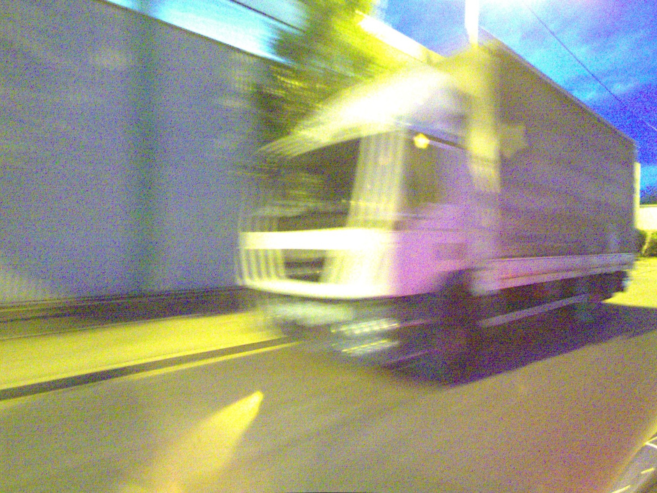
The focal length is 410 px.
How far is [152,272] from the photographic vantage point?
8790 mm

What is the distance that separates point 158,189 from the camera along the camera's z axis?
8.91 meters

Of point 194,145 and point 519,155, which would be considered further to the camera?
point 194,145

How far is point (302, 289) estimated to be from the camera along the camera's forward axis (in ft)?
14.6

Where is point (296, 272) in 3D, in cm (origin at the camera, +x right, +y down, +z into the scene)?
(-36, 28, 455)

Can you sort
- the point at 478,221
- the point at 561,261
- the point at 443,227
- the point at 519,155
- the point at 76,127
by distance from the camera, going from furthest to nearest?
the point at 76,127 → the point at 561,261 → the point at 519,155 → the point at 478,221 → the point at 443,227

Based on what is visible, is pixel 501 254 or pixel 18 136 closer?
pixel 501 254

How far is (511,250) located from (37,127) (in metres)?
8.28

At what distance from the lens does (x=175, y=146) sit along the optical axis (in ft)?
30.0

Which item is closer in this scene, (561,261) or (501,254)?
(501,254)

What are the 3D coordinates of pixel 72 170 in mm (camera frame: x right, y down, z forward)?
(-4916, -1411, 7855)

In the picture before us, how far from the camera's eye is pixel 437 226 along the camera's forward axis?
4.32 m

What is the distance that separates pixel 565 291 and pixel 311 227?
6.00m

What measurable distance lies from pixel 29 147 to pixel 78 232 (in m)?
1.66

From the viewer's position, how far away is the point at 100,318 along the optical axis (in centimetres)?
697

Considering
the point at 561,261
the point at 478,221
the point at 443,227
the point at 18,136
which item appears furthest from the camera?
the point at 18,136

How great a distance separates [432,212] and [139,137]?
691 centimetres

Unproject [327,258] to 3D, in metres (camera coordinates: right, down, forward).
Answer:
(0.00, 0.12, 4.17)

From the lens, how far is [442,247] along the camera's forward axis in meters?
4.38

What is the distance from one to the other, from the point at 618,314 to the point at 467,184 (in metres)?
5.86

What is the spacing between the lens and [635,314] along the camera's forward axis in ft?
28.0

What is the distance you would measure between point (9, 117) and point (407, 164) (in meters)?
7.20

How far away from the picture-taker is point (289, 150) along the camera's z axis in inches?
198
